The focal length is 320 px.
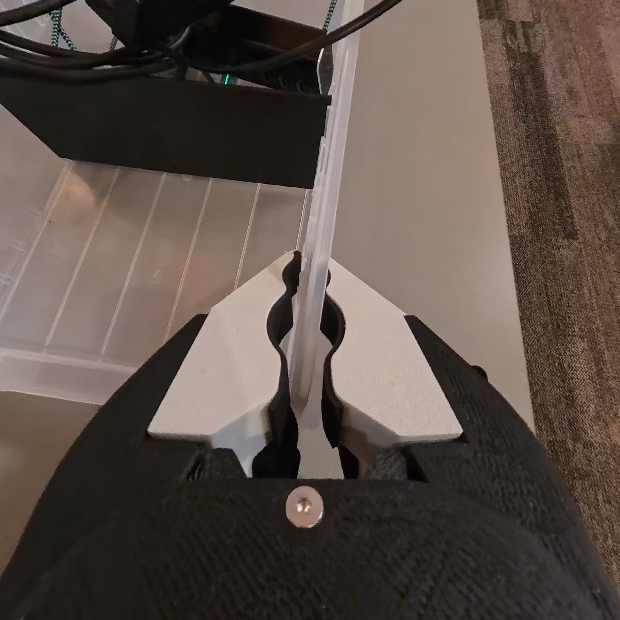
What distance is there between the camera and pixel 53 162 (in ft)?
0.736

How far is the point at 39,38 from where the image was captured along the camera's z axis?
235mm

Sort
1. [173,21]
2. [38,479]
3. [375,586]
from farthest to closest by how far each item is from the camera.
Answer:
[38,479] > [173,21] > [375,586]

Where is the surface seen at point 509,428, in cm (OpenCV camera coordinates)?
(4.0, 2.3, 6.8)

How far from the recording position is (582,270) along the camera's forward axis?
97.7 cm

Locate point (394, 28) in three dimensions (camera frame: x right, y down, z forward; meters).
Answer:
(0.075, -0.249, 0.264)

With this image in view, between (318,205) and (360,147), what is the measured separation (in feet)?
0.435

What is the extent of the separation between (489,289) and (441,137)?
0.401 feet

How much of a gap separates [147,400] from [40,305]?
182 millimetres

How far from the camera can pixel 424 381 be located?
0.077 m

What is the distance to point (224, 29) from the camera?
15.6 centimetres

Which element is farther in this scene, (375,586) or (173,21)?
(173,21)

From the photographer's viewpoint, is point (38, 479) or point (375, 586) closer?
point (375, 586)

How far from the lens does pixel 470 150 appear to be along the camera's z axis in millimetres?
232

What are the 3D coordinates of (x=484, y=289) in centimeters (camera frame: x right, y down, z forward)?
(11.1, -1.5, 20.6)

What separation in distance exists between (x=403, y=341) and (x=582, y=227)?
1284mm

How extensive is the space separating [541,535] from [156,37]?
0.682 ft

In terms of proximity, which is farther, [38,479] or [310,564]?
[38,479]

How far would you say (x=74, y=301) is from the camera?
0.655ft

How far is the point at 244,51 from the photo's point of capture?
0.158 metres

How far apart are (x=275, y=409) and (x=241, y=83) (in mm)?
192

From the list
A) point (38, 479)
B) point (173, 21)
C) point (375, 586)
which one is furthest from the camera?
point (38, 479)

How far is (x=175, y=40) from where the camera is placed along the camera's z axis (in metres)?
0.144
